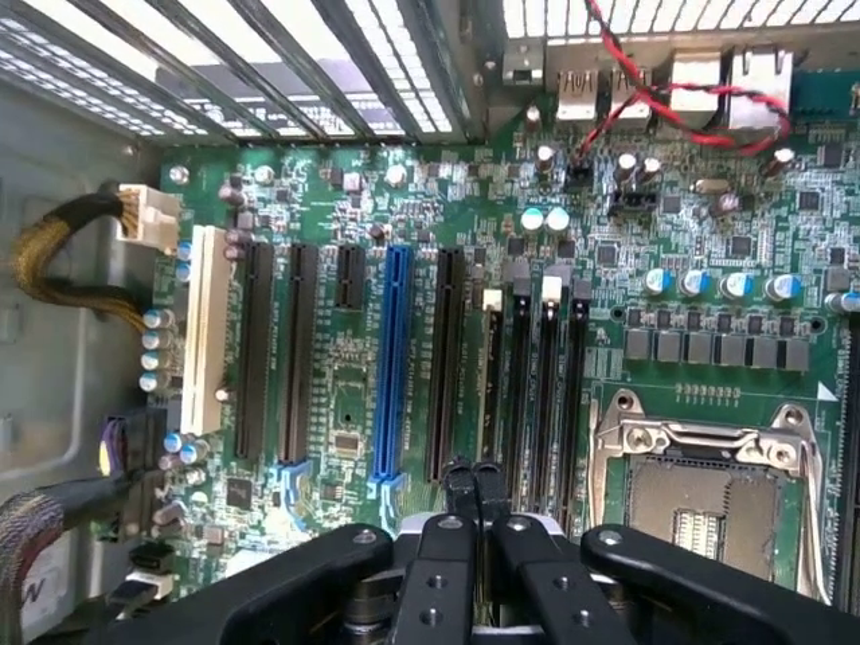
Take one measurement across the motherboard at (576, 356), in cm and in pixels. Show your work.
Actual size ≈ 27.1 cm
Edge pixels: (144, 355), (847, 358)
Apparent size = sqrt((847 - 144)^2 + (358 - 355)^2) = 703 px
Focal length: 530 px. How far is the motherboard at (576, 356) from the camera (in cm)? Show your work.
Depth = focal length * actual size / apparent size = 530 * 27.1 / 703 = 20.4 cm
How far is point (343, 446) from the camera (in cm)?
21.8
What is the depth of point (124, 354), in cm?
22.9
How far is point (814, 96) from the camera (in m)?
0.175
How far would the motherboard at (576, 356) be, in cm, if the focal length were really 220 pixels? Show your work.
Depth = focal length * actual size / apparent size = 220 * 27.1 / 703 = 8.5 cm
